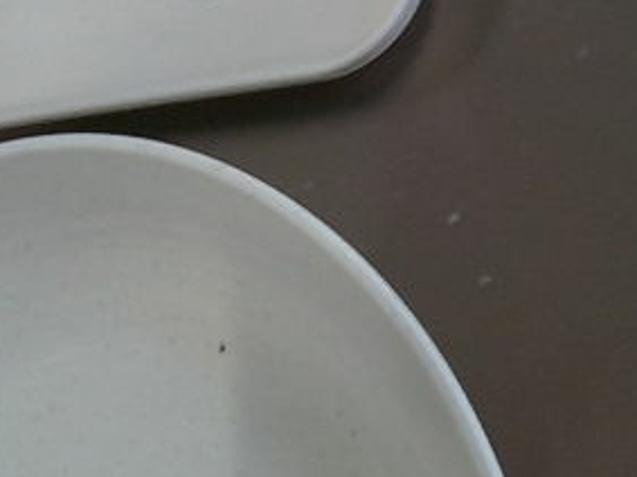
Which is the more faraway one, the surface at (84, 473) or the surface at (426, 435)? -> surface at (84, 473)
I'm wondering how far the surface at (84, 223) is from the surface at (426, 435). Give it in cm. -> 8.0
How far would I have to move to get from the surface at (266, 178) to the surface at (428, 475) in a straight line, in cm? -> 14.0
